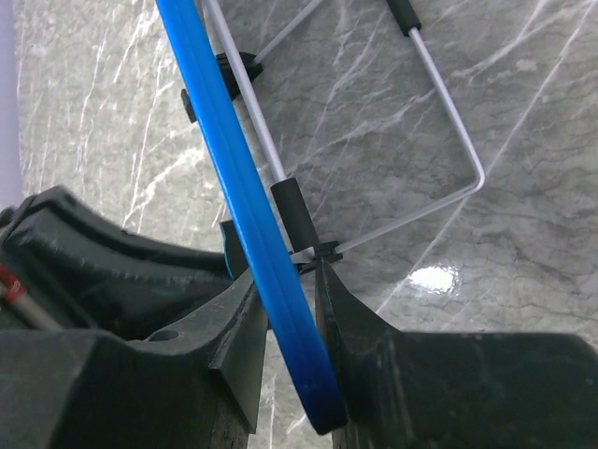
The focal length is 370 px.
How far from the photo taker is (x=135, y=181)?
0.391 m

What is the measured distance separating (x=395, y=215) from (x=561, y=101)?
0.098 meters

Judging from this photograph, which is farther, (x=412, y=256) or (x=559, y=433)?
(x=412, y=256)

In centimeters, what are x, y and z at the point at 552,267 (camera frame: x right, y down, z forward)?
(11.9, 2.2, 17.5)

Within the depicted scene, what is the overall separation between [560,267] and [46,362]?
0.202 metres

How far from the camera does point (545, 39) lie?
16.7cm

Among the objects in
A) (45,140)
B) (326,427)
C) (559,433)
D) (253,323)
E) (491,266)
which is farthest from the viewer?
(45,140)

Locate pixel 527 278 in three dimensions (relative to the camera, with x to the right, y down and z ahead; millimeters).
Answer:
(111, 28, 182)

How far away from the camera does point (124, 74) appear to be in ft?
1.252

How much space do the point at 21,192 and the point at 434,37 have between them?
71.7 cm

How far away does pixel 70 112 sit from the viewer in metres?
0.467

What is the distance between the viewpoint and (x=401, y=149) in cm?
21.4

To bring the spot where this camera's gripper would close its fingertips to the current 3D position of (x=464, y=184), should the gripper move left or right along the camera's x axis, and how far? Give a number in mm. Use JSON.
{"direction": "right", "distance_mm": 90}

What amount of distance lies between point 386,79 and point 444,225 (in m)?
0.092

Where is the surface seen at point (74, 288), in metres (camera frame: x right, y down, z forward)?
(-0.100, 0.028, 0.157)

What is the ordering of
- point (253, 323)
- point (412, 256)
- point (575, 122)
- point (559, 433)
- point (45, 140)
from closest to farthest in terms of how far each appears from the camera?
point (559, 433) < point (253, 323) < point (575, 122) < point (412, 256) < point (45, 140)

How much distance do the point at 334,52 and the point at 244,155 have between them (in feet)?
0.603

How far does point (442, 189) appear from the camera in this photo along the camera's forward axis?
0.664 ft

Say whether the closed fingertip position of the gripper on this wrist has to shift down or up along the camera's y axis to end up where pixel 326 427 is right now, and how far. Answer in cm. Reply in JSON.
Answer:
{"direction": "down", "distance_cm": 2.4}

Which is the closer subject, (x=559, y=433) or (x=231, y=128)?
(x=559, y=433)

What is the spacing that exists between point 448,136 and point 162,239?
0.290m

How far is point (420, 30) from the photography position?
0.200m

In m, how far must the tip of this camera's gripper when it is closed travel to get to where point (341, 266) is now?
0.103

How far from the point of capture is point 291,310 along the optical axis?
75 millimetres

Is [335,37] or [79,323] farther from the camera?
[335,37]

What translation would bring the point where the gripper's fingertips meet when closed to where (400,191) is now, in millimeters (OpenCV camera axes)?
(61, -37, 68)

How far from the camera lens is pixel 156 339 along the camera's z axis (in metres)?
0.074
